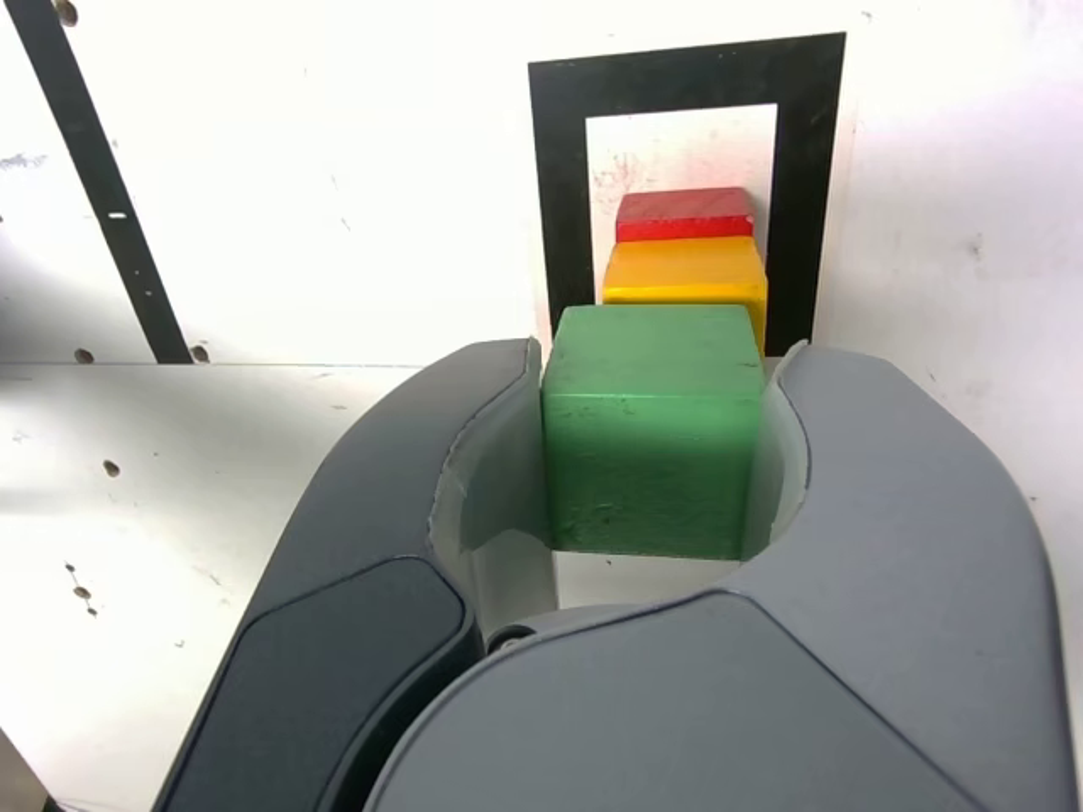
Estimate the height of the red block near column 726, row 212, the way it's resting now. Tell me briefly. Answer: I'd say 4.1 centimeters.
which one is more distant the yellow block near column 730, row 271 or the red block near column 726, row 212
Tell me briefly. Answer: It would be the red block.
